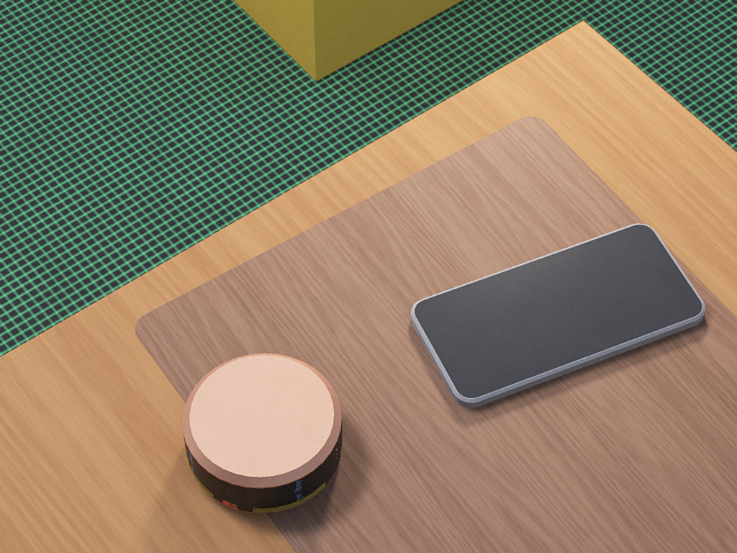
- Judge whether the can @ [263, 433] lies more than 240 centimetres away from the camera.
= no
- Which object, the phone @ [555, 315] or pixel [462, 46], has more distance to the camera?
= pixel [462, 46]
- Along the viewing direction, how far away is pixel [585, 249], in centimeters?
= 108.8
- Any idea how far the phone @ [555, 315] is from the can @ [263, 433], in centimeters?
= 19.1
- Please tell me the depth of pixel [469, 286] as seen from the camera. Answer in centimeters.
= 107.2
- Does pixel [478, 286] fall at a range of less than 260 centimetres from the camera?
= yes
